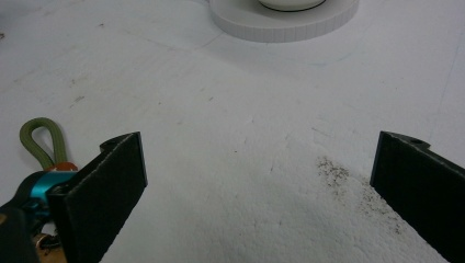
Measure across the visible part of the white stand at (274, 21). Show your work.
Actual size ≈ 13.9 cm
Edge pixels: (214, 21), (348, 21)
Apparent size = 348 - 214 = 134 px
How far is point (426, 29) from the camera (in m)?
0.21
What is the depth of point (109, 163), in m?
0.07
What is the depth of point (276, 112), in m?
0.18
